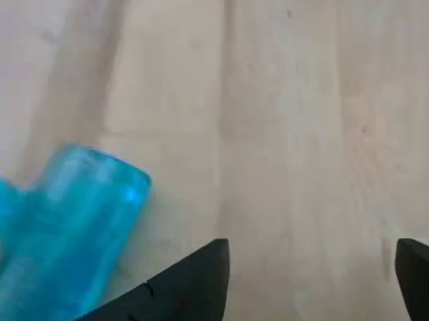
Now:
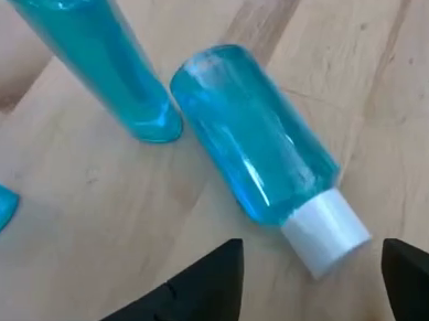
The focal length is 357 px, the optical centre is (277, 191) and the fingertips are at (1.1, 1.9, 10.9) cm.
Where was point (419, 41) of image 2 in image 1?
[253, 46]
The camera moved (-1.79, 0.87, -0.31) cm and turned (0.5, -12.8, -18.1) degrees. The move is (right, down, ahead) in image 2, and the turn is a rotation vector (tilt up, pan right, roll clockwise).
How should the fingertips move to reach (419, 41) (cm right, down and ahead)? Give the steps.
Same point in image 1: (253, 46)
Lens distortion: small
With the camera's turn undone = (253, 46) rotated by (-0.5, 12.8, 18.1) degrees = (379, 59)
Parallax in x = 379 - 419 = -40 px
Pixels from centre = 379 - 277 = 102 px
Depth = (focal length * move right - pixels from centre * move ahead) / parallax = (357 * (-1.79) - 102 * (-0.31)) / (-40) = (-639.03 - (-31.62)) / (-40) = -607.41 / (-40) = 15.2 cm
Right of the camera = (x - centre x) * depth / focal length = (419 - 277) * 15.2 / 357 = 6.0 cm
Down from the camera = (y - centre y) * depth / focal length = (41 - 191) * 15.2 / 357 = -6.4 cm
From the fingertips = (right, down, depth) - fingertips = (6.0, -6.4, 15.2) - (1.1, 1.9, 10.9) = (4.9, -8.3, 4.3) cm
Would the fingertips close on that exact spot? no
